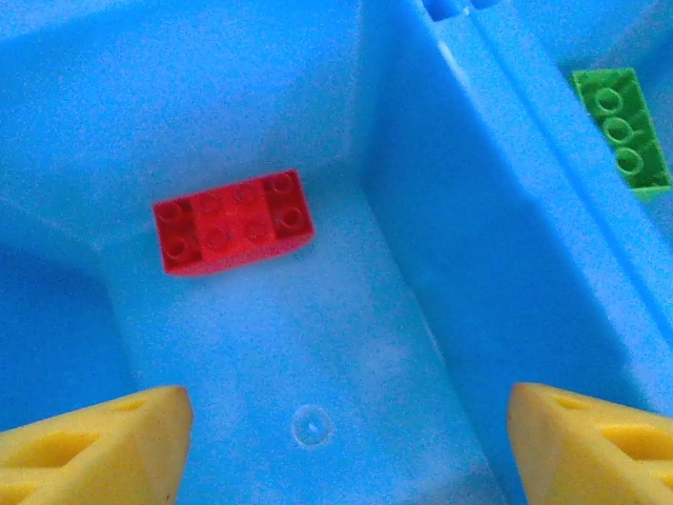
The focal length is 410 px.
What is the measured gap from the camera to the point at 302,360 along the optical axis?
17.7 cm

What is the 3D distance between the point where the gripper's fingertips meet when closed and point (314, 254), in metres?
0.101

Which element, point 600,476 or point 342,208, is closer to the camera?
point 600,476

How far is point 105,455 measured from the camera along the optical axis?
0.207 feet

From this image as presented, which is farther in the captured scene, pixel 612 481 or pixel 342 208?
pixel 342 208

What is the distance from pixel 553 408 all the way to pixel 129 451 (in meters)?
0.075

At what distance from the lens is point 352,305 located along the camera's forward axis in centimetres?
18.2

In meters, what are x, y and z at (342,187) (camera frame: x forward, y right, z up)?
(0.193, 0.000, 0.031)

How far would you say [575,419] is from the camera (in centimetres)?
7.0

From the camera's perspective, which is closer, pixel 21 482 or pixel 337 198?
pixel 21 482

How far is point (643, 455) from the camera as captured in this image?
70 mm

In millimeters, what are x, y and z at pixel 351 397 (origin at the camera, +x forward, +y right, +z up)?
(175, 4, -61)

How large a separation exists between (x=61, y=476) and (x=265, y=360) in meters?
0.120

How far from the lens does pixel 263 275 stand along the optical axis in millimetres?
184

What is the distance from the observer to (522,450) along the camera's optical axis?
0.087 meters

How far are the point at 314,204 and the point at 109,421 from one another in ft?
0.437

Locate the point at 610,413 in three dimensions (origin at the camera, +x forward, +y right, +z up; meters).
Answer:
(0.073, 0.048, -0.029)

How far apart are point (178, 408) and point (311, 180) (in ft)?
0.420

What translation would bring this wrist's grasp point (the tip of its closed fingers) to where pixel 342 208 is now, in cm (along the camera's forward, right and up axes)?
(9.8, -0.1, 5.5)

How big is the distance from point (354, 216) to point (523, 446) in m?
0.124

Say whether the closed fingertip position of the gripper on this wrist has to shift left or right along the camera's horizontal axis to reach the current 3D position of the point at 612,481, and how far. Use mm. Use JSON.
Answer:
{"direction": "right", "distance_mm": 37}

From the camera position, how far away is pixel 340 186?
0.635ft

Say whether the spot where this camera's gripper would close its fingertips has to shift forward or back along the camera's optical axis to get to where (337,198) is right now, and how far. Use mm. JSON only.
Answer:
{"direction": "forward", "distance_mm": 100}

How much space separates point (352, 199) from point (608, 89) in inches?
5.26

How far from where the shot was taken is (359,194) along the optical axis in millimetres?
193
